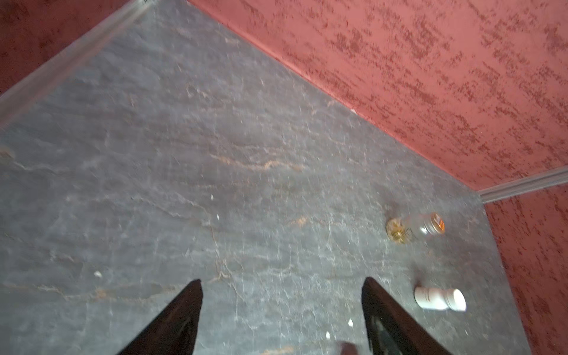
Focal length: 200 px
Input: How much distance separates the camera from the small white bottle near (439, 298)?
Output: Around 37.0 cm.
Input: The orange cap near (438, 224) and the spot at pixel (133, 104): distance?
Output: Around 55.2 cm, point to point.
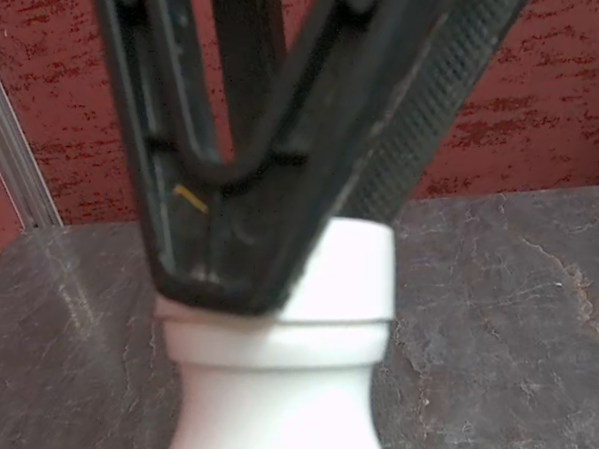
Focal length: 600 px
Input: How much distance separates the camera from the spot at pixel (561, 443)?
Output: Around 31.4 cm.
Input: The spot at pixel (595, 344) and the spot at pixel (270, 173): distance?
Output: Around 36.7 cm, point to point.
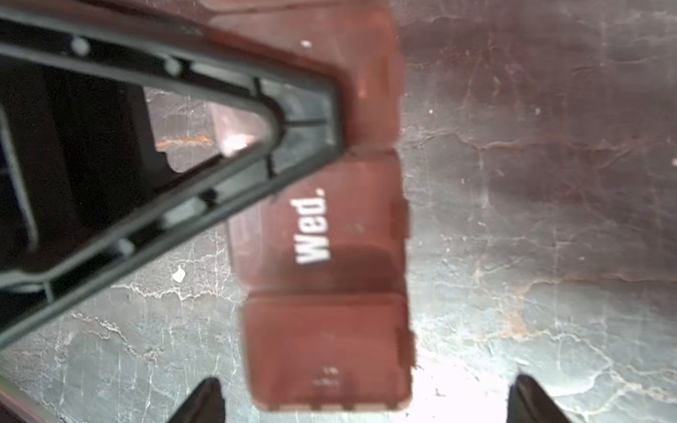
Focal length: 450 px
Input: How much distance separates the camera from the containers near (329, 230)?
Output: Around 10.0 cm.
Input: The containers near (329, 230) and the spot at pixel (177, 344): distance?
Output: Around 21.2 cm, point to point.
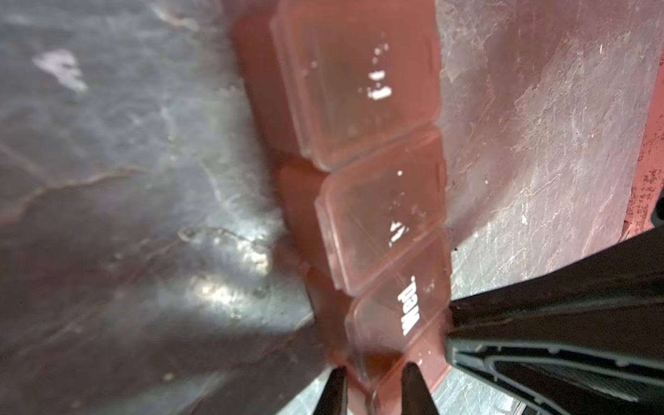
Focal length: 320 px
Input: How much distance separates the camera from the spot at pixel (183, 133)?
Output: Around 6.6 cm.
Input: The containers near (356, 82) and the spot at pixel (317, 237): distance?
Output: Around 3.1 cm, point to point.
